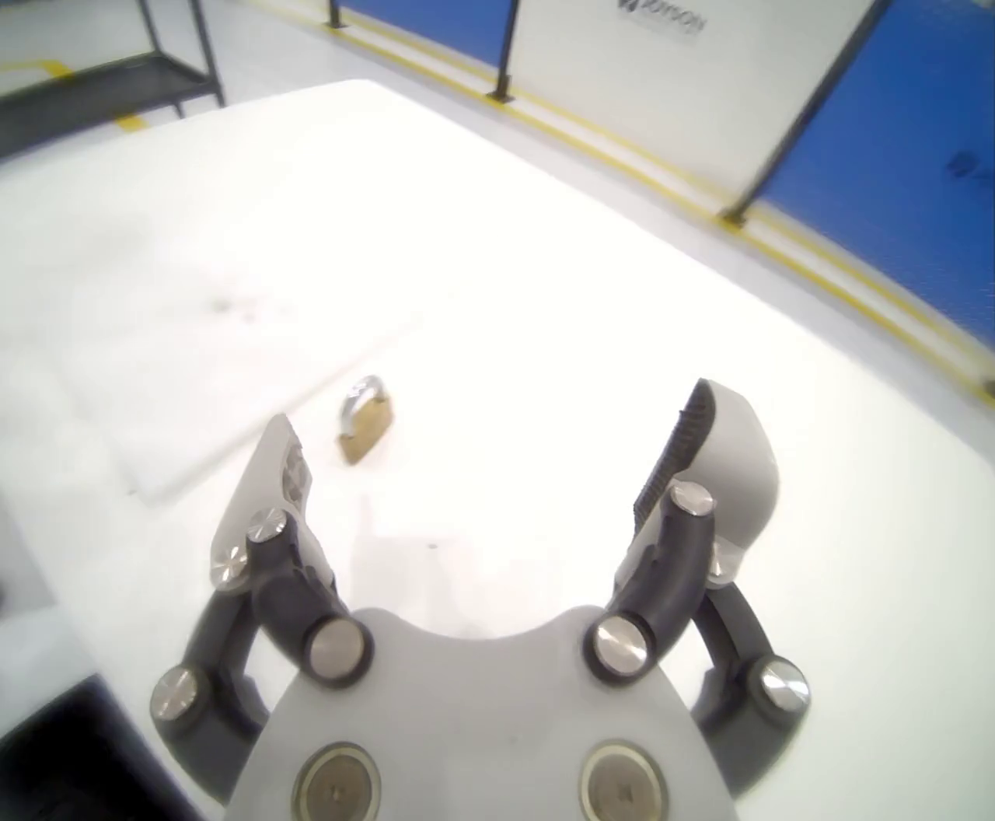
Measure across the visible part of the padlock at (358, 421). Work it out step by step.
True size: about 4.2 cm
Edge pixels: (339, 445), (385, 390)
Apparent size = sqrt((385 - 339)^2 + (445 - 390)^2) = 72 px
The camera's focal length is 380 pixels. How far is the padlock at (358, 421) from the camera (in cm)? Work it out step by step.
Distance from the camera = focal length * true size / apparent size = 380 * 4.2 / 72 = 22.2 cm
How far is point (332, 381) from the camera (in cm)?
27.5
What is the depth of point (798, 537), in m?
0.268
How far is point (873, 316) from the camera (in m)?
1.520
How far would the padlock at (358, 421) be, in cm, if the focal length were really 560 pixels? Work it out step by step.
Distance from the camera = focal length * true size / apparent size = 560 * 4.2 / 72 = 32.7 cm
